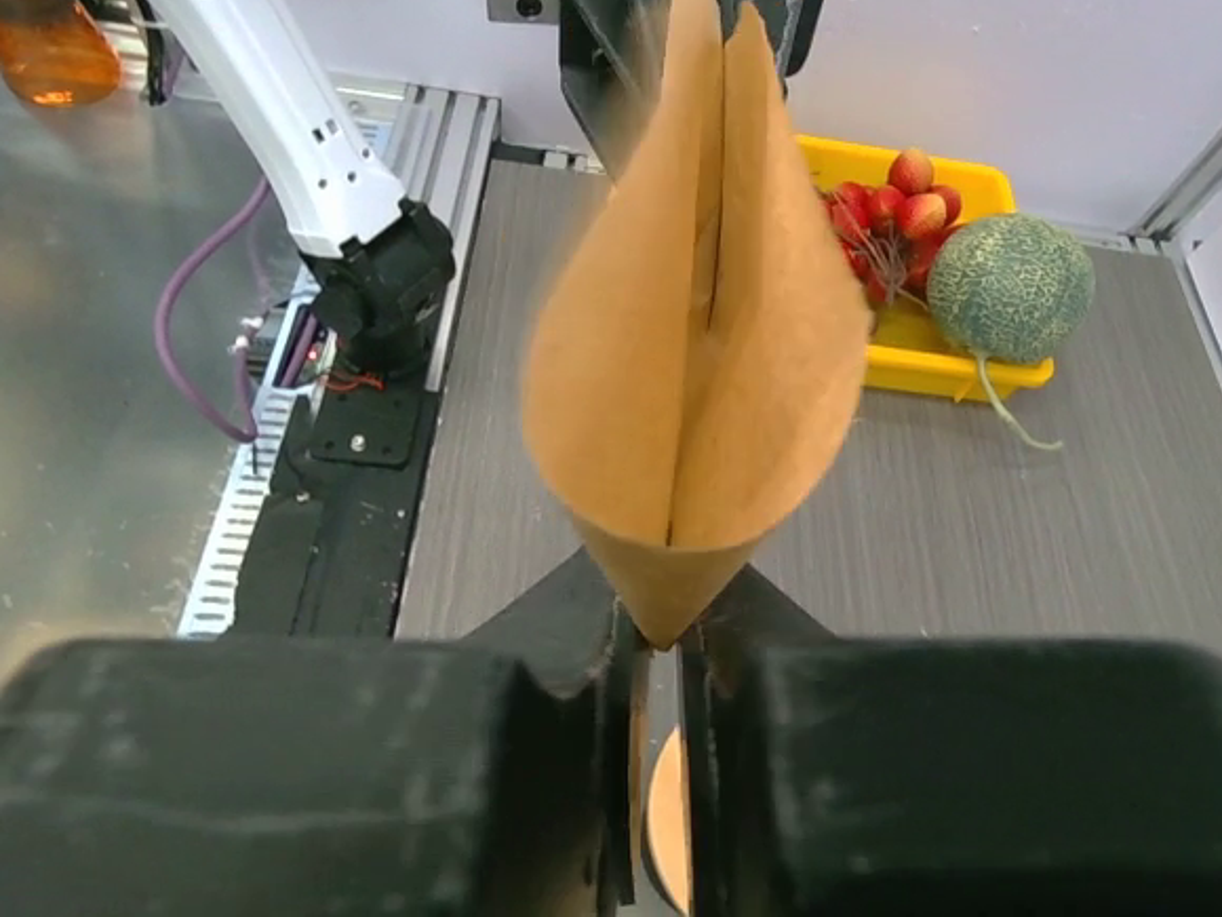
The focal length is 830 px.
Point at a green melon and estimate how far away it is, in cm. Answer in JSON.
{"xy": [1014, 279], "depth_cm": 59.0}
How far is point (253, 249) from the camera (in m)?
0.673
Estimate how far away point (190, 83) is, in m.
0.749
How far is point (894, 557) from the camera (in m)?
0.624
